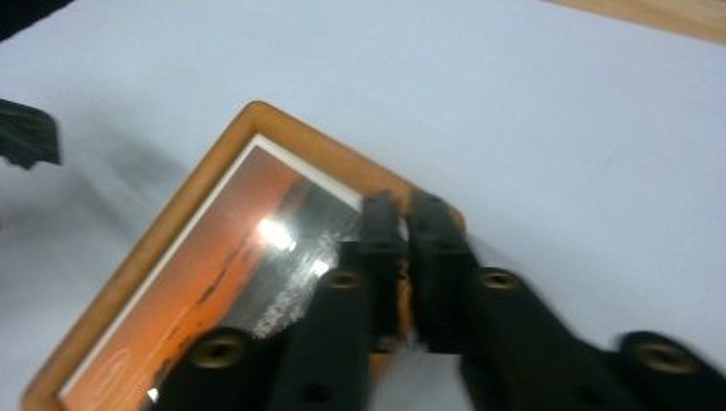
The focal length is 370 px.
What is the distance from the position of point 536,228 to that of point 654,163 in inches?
3.12

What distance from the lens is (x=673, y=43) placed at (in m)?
0.25

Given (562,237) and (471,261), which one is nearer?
(471,261)

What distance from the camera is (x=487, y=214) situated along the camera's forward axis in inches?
7.84

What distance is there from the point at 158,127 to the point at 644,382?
30.3 centimetres

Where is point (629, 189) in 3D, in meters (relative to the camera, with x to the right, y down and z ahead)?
(0.141, -0.008, 0.196)

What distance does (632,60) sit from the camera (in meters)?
0.24

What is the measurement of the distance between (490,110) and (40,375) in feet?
0.88

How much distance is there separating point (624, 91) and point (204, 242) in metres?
0.26

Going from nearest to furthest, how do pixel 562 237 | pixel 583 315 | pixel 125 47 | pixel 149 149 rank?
1. pixel 583 315
2. pixel 562 237
3. pixel 149 149
4. pixel 125 47

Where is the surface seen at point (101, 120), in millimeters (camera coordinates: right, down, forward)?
(-202, -66, 287)

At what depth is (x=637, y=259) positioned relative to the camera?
6.91 inches

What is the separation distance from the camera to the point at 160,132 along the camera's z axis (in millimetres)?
270

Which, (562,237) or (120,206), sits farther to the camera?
(120,206)

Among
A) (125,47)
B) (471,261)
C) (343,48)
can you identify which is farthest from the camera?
(125,47)

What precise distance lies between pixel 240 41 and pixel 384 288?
307mm

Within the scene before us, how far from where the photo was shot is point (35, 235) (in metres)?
0.23

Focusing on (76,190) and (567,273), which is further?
(76,190)

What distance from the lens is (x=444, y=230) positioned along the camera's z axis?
8.1 cm

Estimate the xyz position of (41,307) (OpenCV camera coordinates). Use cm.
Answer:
(-17.8, 5.7, 20.6)

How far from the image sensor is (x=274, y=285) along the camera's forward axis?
0.15 meters

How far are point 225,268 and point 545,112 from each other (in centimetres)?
20.6

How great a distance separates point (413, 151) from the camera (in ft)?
0.75
